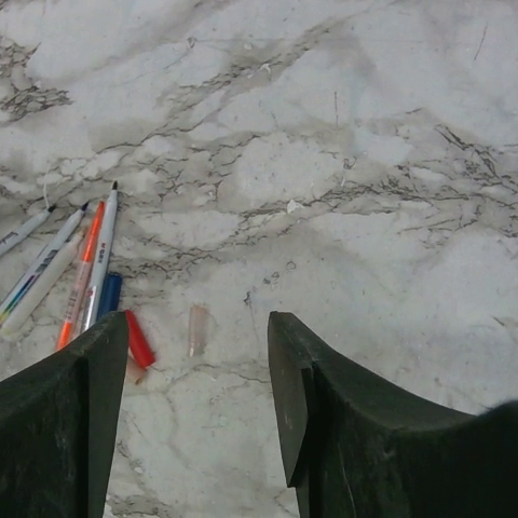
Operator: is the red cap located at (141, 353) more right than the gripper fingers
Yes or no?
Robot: no
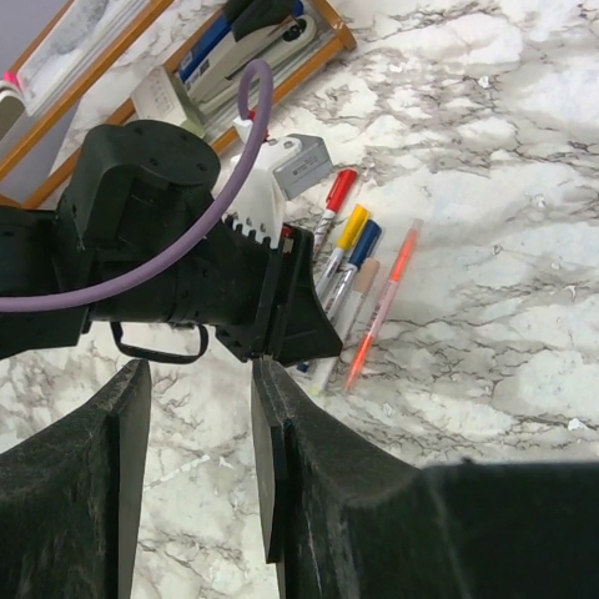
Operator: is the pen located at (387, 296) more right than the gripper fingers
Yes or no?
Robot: yes
